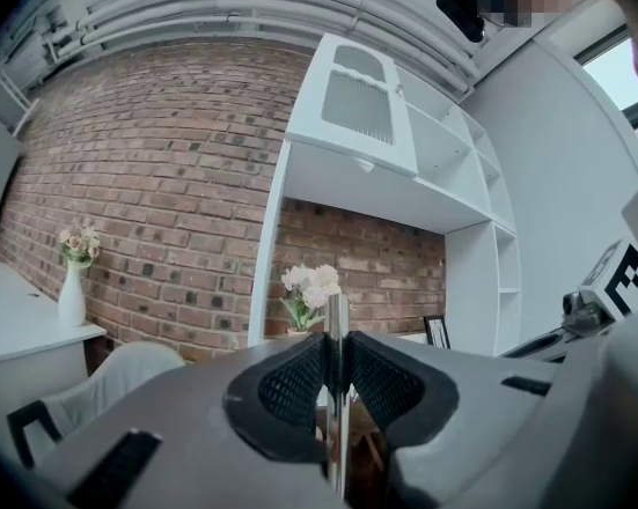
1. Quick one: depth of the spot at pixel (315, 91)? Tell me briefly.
The spot at pixel (315, 91) has a depth from the camera of 30.9 cm.
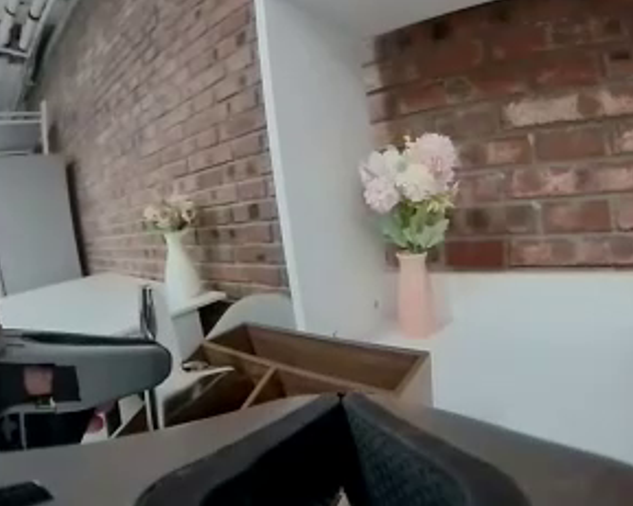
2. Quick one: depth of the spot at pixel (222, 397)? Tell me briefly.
The spot at pixel (222, 397) has a depth from the camera of 25.2 cm.
